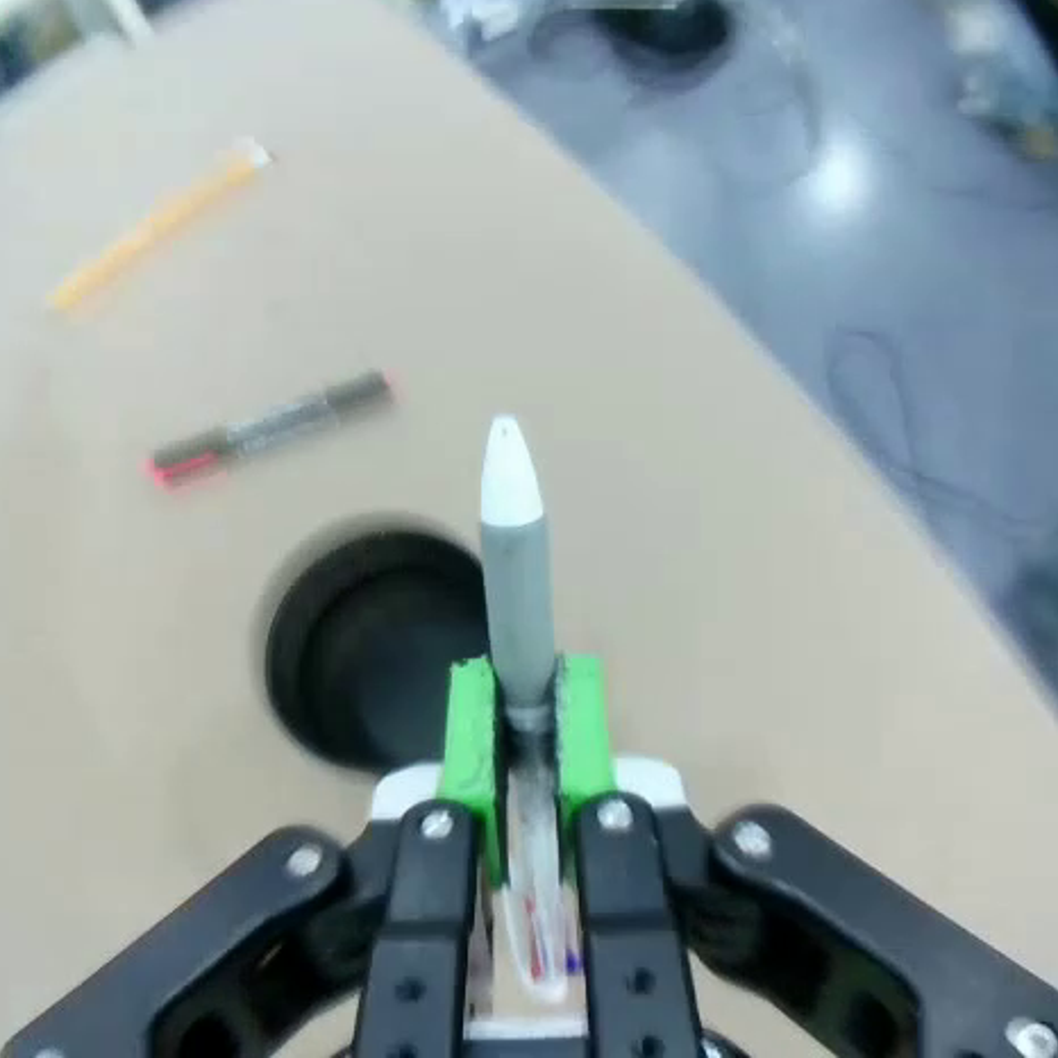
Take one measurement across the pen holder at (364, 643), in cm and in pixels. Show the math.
Physical size ≈ 8.1 cm
Edge pixels: (321, 757), (427, 531)
Size in pixels = √((427 - 321)² + (757 - 531)²) = 250 px
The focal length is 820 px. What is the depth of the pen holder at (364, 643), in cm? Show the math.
Depth = focal length × physical size / size in pixels = 820 × 8.1 / 250 = 26.6 cm
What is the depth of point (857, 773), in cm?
31.6
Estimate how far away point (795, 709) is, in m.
0.329
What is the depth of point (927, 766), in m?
0.313
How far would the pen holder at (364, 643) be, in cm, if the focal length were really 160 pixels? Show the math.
Depth = focal length × physical size / size in pixels = 160 × 8.1 / 250 = 5.2 cm
